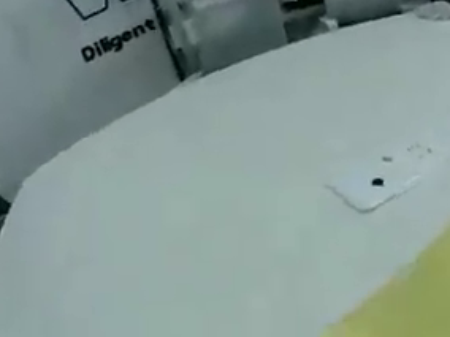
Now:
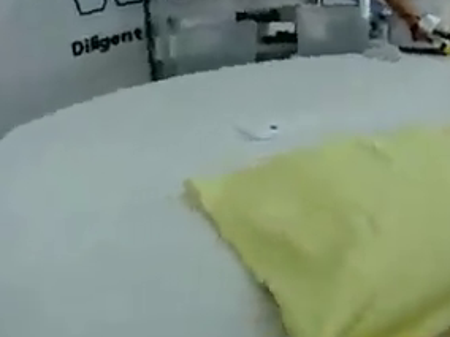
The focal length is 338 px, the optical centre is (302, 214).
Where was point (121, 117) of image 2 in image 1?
[150, 160]
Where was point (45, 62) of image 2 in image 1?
[57, 76]
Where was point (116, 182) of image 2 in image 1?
[175, 324]
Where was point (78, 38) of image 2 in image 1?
[86, 44]
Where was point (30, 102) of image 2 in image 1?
[51, 119]
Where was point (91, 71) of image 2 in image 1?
[109, 73]
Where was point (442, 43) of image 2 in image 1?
out of view
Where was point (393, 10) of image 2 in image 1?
out of view
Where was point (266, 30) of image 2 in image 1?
out of view
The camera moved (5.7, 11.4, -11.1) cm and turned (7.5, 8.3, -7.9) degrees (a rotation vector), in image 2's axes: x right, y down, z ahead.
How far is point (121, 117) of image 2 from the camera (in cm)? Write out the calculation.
Match in image 1: (150, 160)
Lens distortion: too large to triangulate
Depth ≈ 49.9 cm
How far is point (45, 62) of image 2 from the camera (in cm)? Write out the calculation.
Match in image 1: (57, 76)
Lens distortion: too large to triangulate
Depth ≈ 161.2 cm
